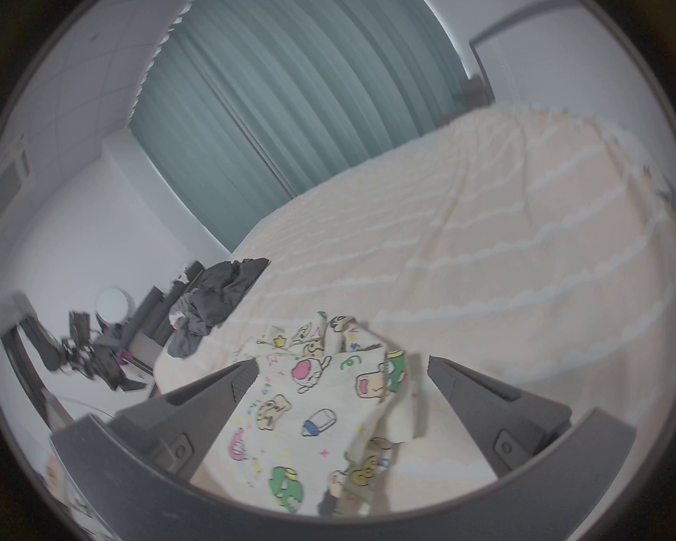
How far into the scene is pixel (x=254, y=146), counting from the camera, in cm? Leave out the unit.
139.6

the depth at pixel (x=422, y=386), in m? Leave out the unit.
0.146

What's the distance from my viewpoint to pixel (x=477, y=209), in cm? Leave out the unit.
24.9

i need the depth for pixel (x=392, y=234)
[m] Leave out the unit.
0.342

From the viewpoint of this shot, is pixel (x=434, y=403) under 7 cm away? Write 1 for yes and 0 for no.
0

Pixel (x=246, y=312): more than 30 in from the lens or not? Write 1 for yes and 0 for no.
0

